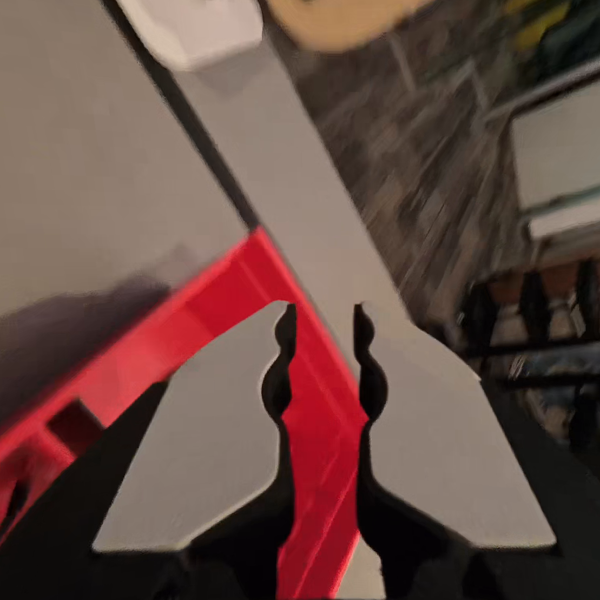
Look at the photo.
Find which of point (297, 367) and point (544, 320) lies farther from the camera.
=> Point (544, 320) is farther.
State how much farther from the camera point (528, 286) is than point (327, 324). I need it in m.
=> About 1.80 metres.
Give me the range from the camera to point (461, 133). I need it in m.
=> Maybe 3.08 metres.
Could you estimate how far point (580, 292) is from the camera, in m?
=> It's 2.03 metres away.
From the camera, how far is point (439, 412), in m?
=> 0.08 metres or so.
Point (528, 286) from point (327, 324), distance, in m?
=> About 2.17 metres.
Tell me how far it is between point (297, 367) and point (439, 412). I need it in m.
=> About 0.26 metres, straight-line.
